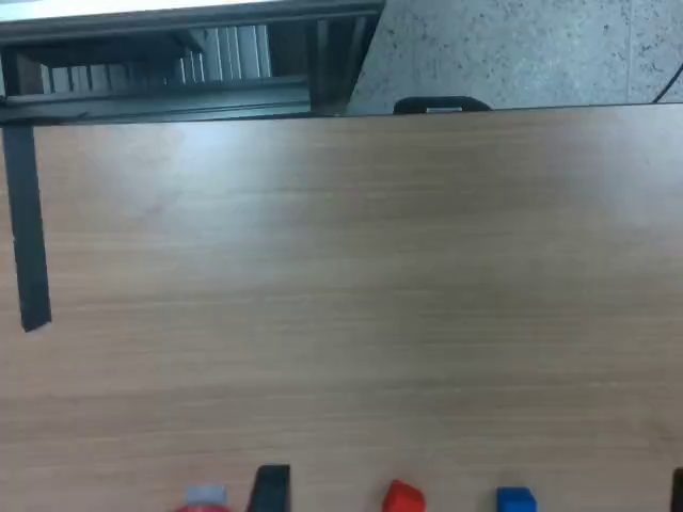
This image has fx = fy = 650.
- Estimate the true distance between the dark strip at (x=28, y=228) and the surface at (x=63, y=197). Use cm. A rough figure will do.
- Somewhere around 4 cm.
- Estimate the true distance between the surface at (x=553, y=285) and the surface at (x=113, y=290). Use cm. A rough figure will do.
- Somewhere around 35 cm.
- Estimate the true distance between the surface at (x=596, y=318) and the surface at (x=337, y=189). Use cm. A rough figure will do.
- Somewhere around 23 cm.
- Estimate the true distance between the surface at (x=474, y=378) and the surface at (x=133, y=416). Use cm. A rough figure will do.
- Somewhere around 28 cm.
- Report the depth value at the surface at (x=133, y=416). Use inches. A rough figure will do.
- About 21 in from the camera.
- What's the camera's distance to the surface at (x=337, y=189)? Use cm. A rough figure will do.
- I'd estimate 51 cm.
